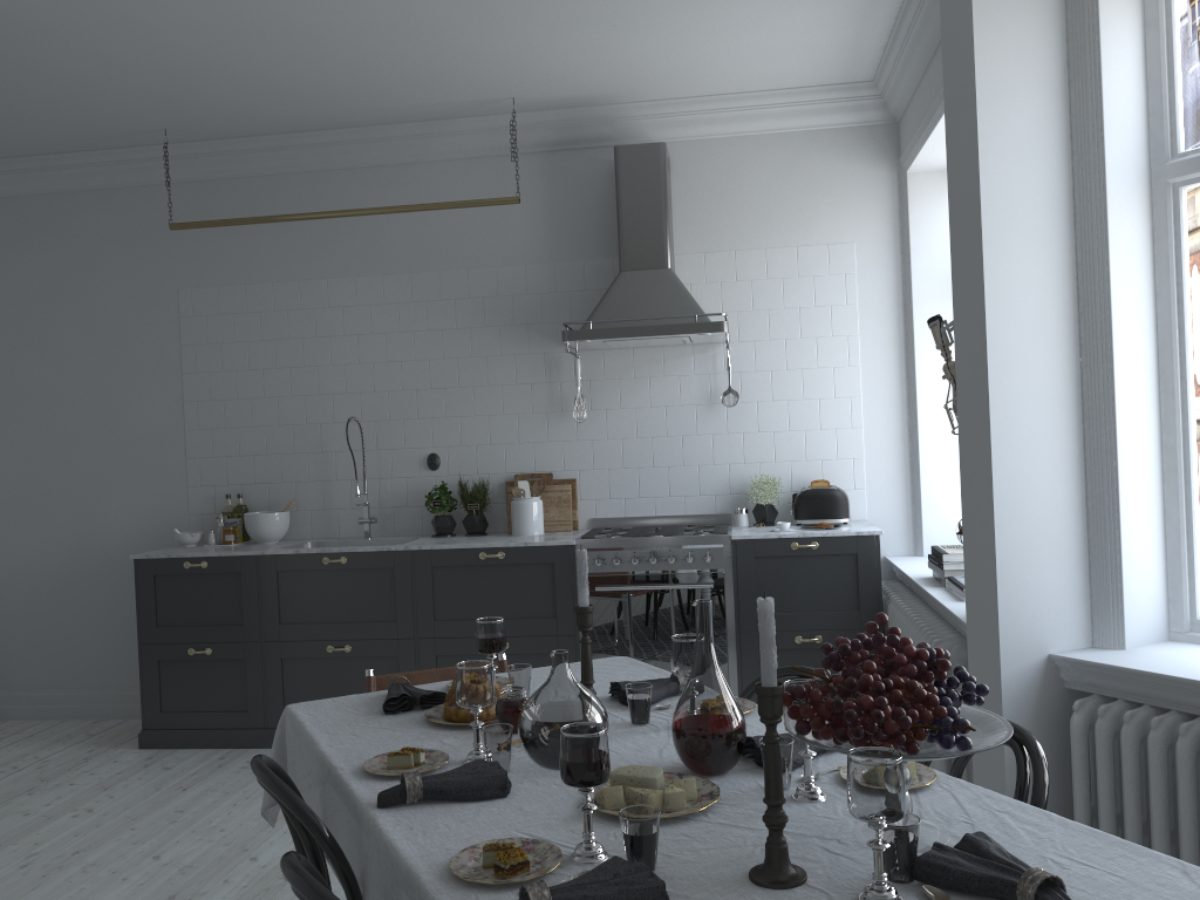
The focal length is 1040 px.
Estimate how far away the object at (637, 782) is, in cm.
198.8
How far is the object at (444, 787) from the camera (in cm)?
202.3
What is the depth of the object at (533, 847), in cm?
168.8
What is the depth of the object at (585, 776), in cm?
171.2
